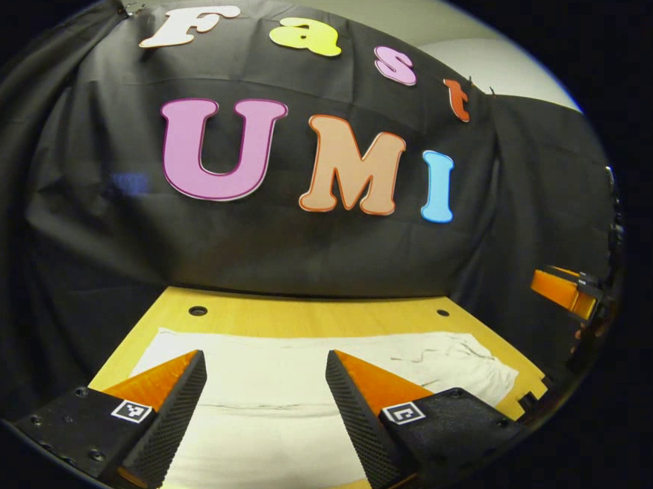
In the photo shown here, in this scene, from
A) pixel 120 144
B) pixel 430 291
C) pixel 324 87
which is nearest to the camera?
pixel 120 144

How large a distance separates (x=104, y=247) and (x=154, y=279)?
185 mm

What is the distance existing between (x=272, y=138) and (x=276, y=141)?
14 mm

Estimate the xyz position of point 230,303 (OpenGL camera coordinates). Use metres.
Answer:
(-0.259, -0.187, -0.597)

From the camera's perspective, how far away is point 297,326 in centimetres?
55.7

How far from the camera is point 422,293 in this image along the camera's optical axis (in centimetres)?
81.8

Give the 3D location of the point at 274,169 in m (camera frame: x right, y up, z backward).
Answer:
(-0.119, 0.208, -0.544)

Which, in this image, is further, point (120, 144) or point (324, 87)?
point (324, 87)

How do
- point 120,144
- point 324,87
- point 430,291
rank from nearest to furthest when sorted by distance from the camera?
point 120,144 < point 324,87 < point 430,291

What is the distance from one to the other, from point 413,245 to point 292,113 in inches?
21.91

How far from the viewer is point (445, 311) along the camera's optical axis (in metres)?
0.767

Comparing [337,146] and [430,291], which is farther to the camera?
[430,291]

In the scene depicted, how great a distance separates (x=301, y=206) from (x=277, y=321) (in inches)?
13.19

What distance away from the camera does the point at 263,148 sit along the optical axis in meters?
0.516

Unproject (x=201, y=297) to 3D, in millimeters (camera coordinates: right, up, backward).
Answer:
(-348, -174, -589)

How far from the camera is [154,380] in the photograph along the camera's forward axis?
81 millimetres

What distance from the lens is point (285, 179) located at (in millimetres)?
560

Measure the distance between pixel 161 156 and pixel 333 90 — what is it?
492 millimetres

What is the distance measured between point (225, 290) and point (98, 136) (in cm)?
63.6

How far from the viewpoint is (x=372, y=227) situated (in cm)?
67.6

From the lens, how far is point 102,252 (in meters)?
0.425

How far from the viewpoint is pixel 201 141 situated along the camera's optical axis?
0.460m
